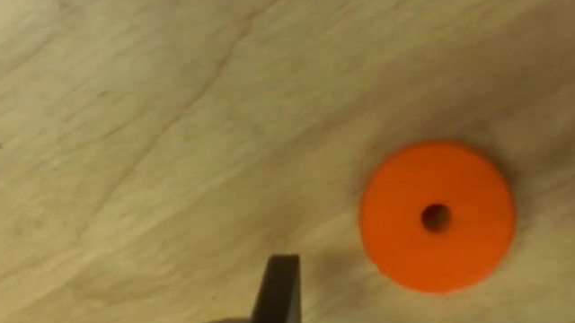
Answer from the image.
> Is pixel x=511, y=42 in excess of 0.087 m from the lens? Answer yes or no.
yes
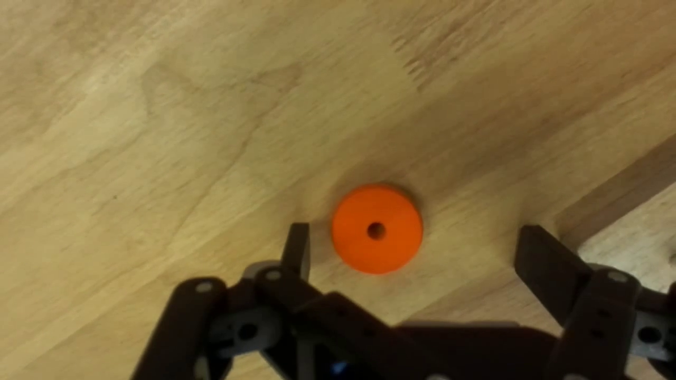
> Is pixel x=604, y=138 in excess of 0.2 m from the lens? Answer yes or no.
no
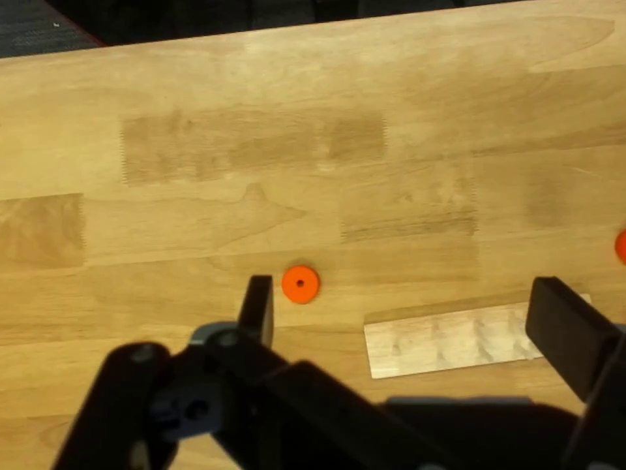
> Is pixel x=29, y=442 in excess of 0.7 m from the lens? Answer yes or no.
no
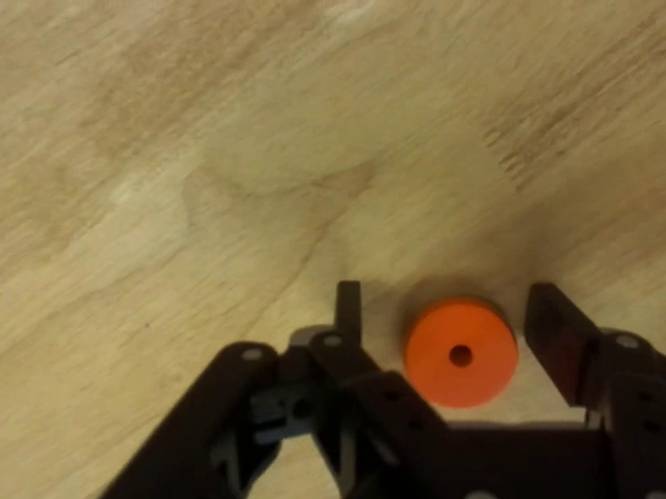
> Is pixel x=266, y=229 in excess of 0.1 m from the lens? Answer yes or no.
yes
